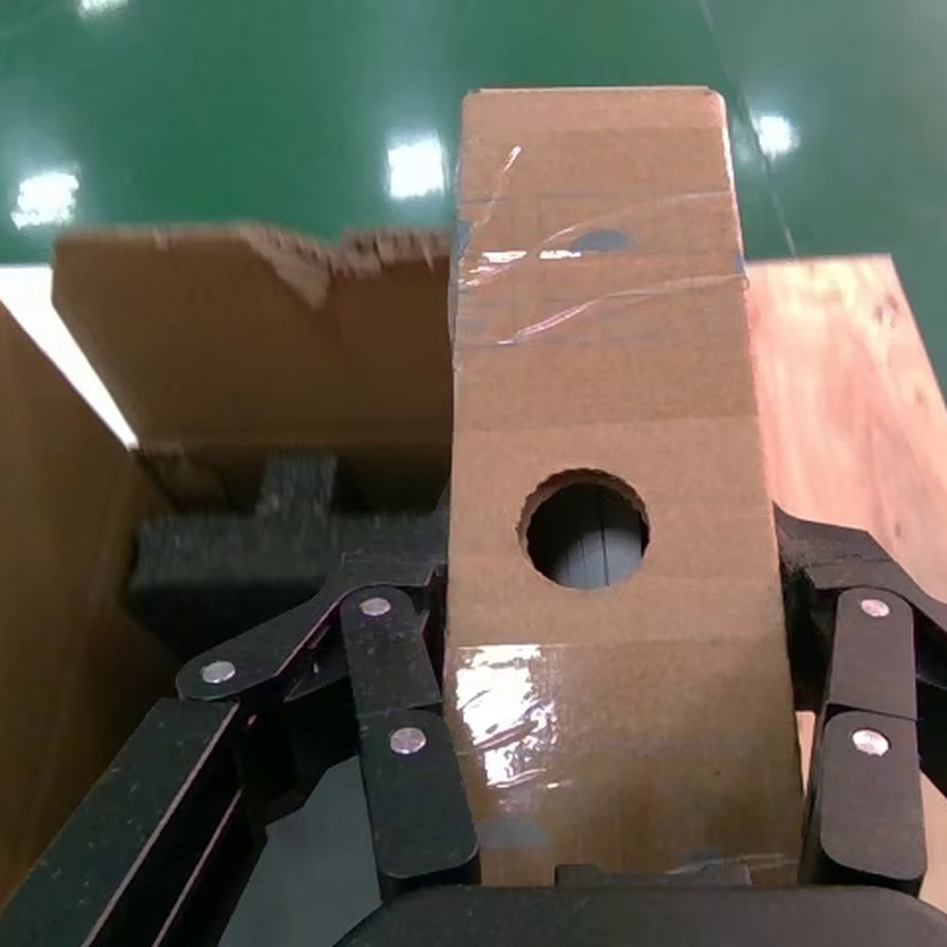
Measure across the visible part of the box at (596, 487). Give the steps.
True size ≈ 4.8 cm
Endpoints: (454, 489), (766, 485)
Size in pixels = √((766 − 454)² + (489 − 485)²) = 312 px
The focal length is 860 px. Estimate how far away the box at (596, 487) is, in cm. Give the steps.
Depth = focal length × true size / size in pixels = 860 × 4.8 / 312 = 13.2 cm
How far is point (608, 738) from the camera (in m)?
0.122
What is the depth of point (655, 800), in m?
0.119
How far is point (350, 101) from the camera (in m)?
1.612
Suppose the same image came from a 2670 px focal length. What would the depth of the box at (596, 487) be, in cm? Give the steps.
Depth = focal length × true size / size in pixels = 2670 × 4.8 / 312 = 41.1 cm
